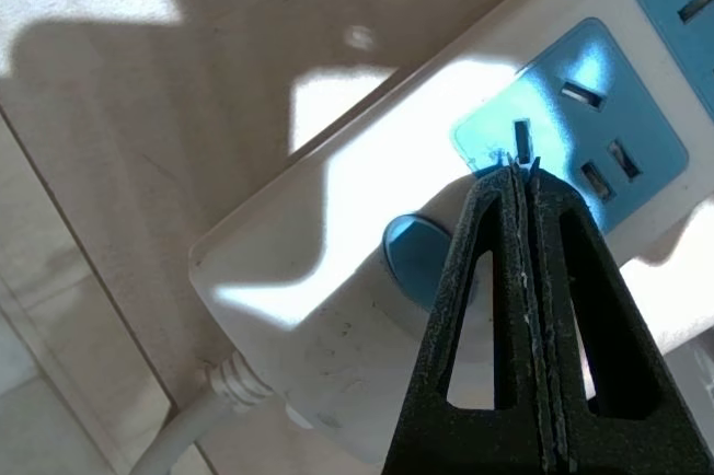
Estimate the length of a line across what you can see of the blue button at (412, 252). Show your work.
Real size ≈ 1.5 cm
Opposite edges: (402, 292), (423, 215)
Size in pixels = √((423 - 402)² + (292 - 215)²) = 80 px
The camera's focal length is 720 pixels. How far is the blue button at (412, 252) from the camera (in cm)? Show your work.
Depth = focal length · real size / size in pixels = 720 · 1.5 / 80 = 13.5 cm
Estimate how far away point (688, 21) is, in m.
0.140
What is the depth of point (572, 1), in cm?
13.5
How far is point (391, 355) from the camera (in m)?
0.141
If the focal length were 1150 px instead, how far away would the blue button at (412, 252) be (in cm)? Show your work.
Depth = focal length · real size / size in pixels = 1150 · 1.5 / 80 = 21.6 cm
